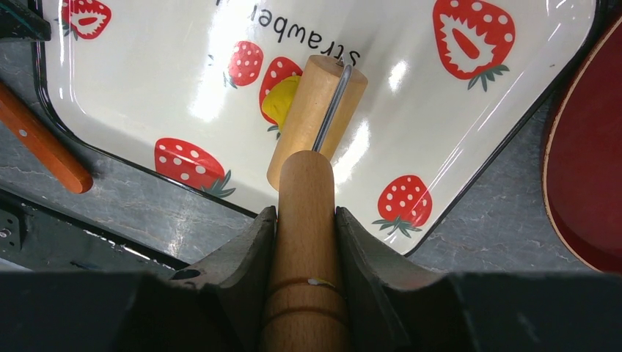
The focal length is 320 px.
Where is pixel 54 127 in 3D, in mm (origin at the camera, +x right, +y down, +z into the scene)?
(-240, -47, 296)

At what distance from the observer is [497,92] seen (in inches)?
8.84

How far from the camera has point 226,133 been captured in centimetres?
27.3

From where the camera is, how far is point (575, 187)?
0.825 ft

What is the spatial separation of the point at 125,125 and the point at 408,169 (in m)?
0.253

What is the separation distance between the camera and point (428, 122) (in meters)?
0.243

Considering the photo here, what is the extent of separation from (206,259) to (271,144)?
0.194 m

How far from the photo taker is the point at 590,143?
233mm

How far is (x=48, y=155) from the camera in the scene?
0.959 ft

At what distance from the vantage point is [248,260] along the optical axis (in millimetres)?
84

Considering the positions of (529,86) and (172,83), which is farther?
(172,83)

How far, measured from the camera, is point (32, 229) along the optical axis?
373mm

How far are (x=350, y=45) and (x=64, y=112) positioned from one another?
0.838ft

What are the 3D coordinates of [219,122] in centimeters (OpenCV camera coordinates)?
(-7.6, -4.7, 26.8)

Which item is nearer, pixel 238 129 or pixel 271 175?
pixel 271 175

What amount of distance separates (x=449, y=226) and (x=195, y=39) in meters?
0.266

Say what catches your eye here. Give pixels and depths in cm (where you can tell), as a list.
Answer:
- dough (282, 100)
- roller (317, 103): 19.1 cm
